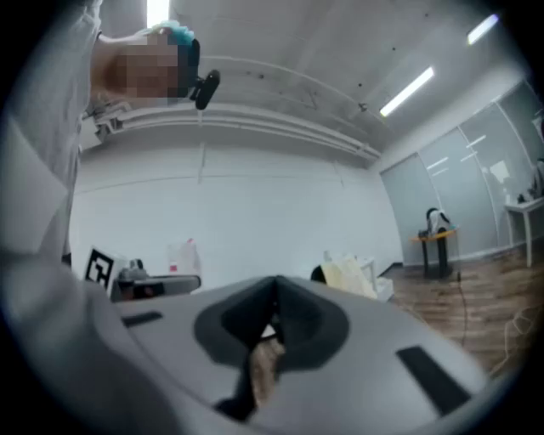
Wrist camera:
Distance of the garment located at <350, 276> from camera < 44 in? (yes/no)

Yes.

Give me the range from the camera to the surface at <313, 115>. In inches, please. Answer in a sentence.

The distance between the lens and the surface at <313, 115> is 82.5 in.

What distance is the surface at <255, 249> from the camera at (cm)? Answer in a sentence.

Relative to the camera, the surface at <255, 249> sits at a depth of 147.1 cm.

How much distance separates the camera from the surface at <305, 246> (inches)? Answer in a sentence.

The surface at <305, 246> has a depth from the camera of 67.1 in.

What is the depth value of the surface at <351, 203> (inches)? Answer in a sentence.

The surface at <351, 203> has a depth from the camera of 91.0 in.

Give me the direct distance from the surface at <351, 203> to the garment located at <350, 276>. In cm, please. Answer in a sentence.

Measured in 3D, the distance from the surface at <351, 203> to the garment located at <350, 276> is 211.5 cm.

